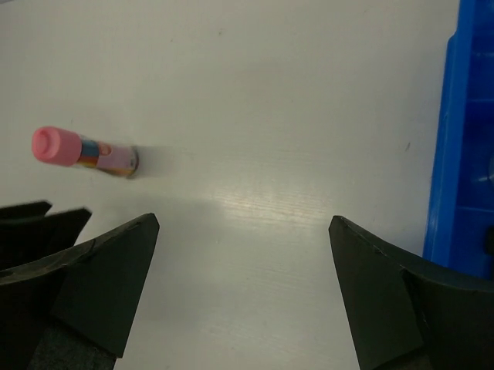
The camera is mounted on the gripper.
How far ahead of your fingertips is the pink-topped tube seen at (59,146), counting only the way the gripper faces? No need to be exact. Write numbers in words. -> One hundred fifty-seven millimetres
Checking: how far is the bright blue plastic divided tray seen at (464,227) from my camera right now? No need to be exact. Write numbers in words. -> Two hundred sixty-six millimetres
